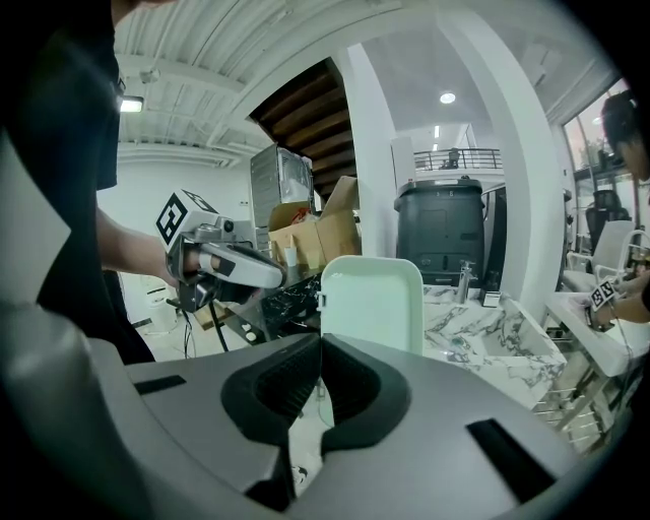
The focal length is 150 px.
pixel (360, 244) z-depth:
125 centimetres.
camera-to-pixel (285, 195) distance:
145 centimetres.
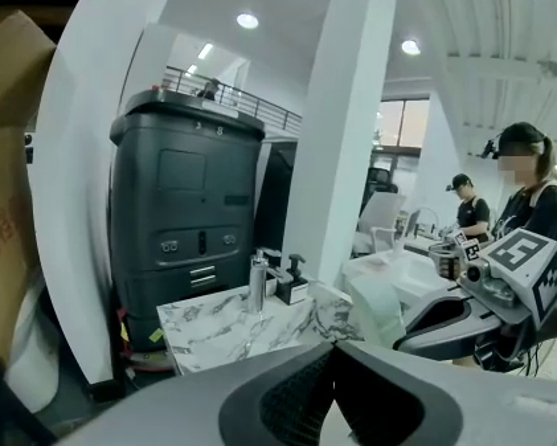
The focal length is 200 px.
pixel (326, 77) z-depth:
71 centimetres.
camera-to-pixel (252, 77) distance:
514 centimetres.
